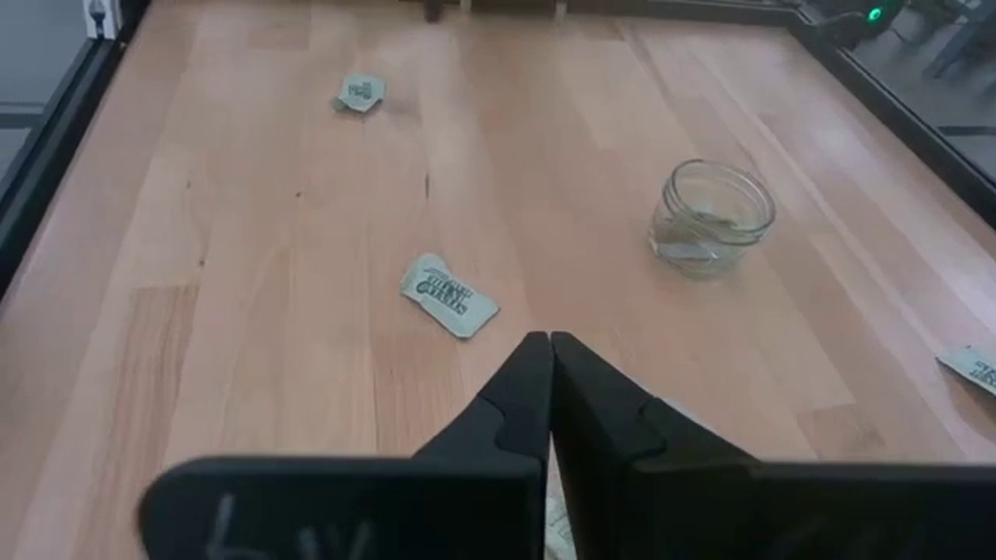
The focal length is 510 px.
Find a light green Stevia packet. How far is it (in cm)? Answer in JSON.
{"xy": [447, 297], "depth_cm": 30.1}
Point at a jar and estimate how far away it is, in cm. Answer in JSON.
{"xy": [713, 212], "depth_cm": 33.2}
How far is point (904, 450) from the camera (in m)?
0.285
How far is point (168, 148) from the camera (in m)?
0.348
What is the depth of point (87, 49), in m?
0.399
